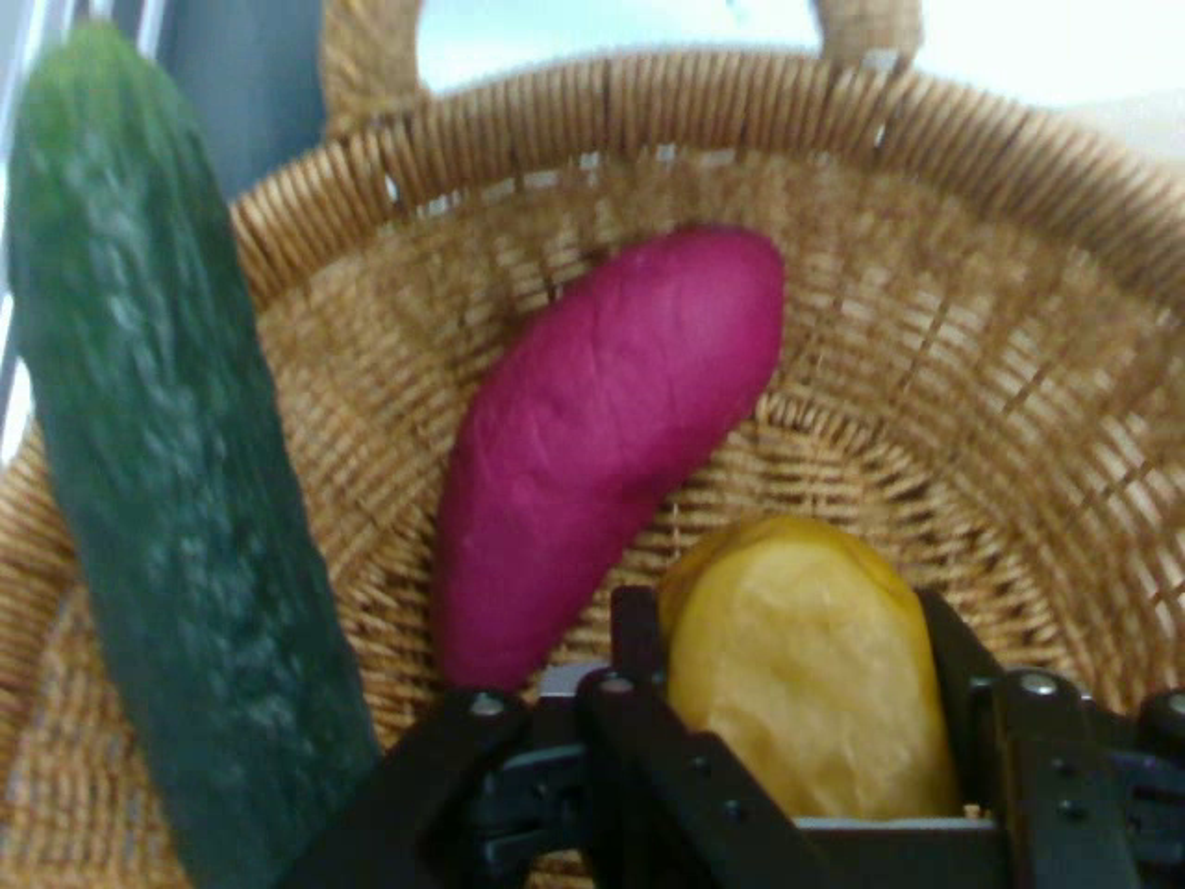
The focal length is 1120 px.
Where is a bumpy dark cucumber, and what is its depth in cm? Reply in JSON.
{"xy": [169, 482], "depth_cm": 17.9}
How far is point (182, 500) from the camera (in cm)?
17.9
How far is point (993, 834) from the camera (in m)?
0.11
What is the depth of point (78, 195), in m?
0.18
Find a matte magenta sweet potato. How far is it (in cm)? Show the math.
Position in the image: (602, 447)
Edge pixels: (431, 619), (751, 232)
Size in pixels = √((751 − 431)² + (619 − 232)²) = 502 px
True size ≈ 10.6 cm
Depth = focal length × true size / size in pixels = 1120 × 10.6 / 502 = 23.6 cm
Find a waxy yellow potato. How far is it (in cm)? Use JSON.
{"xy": [806, 669], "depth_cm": 14.9}
